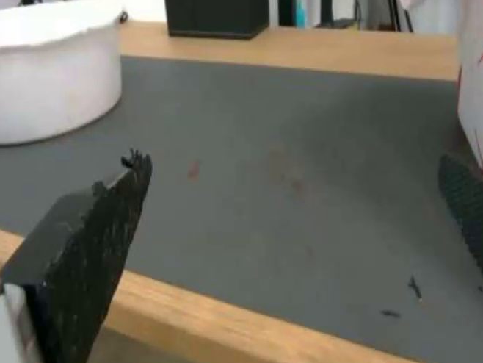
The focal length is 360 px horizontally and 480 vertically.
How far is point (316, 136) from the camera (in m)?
0.407
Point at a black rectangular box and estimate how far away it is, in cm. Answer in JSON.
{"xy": [216, 3], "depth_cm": 73.6}
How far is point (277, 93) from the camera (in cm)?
50.8
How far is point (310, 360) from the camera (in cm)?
20.8
